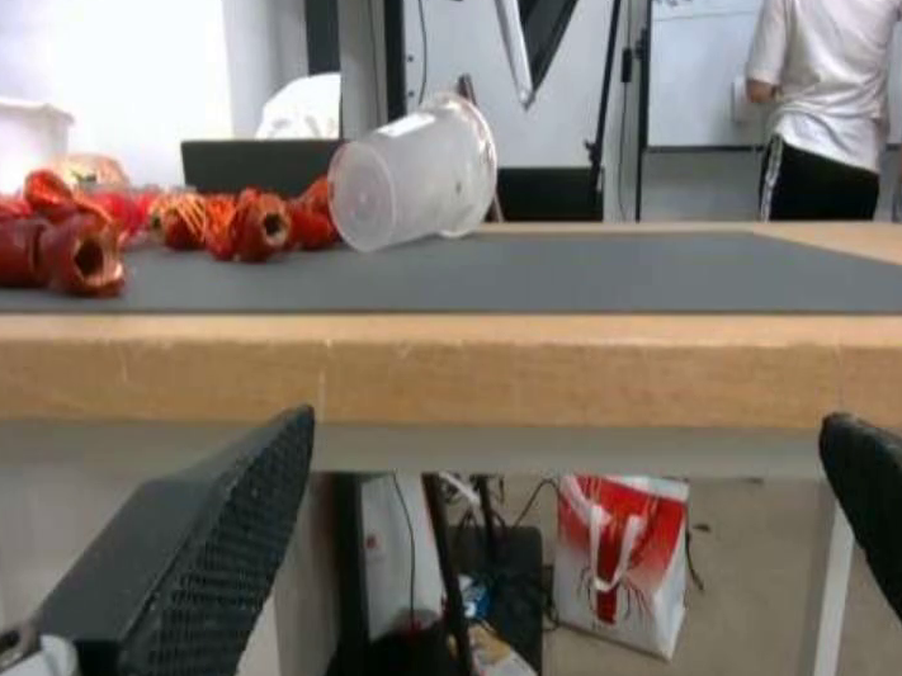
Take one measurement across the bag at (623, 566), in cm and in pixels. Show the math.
Actual size ≈ 29.0 cm
Endpoints: (554, 563), (685, 569)
Apparent size = √((685 - 554)² + (569 - 563)²) = 131 px
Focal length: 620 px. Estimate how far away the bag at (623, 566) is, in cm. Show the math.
Depth = focal length × actual size / apparent size = 620 × 29.0 / 131 = 137.3 cm
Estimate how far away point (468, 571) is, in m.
1.46
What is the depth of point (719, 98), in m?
2.38
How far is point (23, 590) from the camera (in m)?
0.97
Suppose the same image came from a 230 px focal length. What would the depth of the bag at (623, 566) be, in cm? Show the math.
Depth = focal length × actual size / apparent size = 230 × 29.0 / 131 = 50.9 cm
